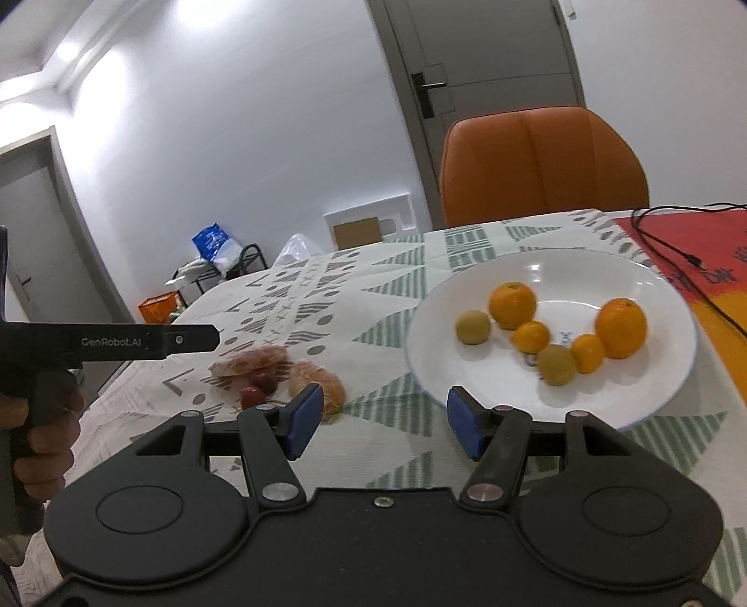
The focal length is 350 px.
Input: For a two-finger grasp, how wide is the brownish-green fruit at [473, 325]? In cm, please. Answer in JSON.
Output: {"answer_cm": 2.7}
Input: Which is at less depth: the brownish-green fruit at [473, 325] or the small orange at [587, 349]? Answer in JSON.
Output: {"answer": "small orange"}
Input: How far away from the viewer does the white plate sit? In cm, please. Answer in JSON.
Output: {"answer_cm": 26.4}
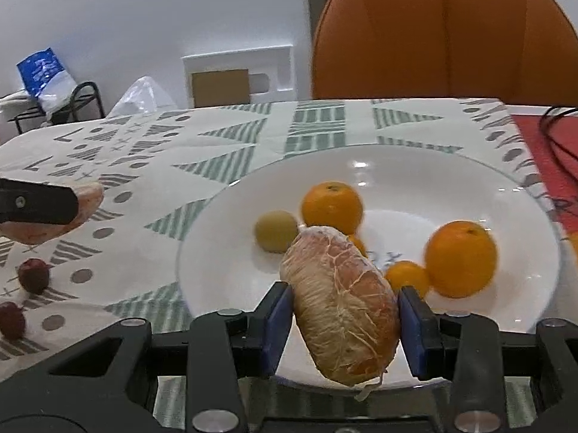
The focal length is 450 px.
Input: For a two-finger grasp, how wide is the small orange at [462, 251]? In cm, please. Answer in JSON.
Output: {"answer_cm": 3.8}
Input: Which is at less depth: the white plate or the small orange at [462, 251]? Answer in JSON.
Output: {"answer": "small orange"}
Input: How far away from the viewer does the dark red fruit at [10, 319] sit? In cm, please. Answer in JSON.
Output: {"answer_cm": 20.8}
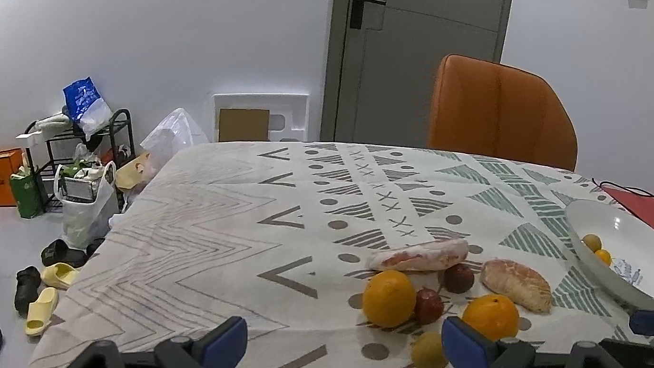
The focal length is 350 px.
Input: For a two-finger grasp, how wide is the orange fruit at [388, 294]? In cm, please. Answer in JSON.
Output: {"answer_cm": 3.6}
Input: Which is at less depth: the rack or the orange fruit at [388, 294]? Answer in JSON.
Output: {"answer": "orange fruit"}
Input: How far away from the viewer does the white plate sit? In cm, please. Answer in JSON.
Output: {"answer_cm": 30.6}
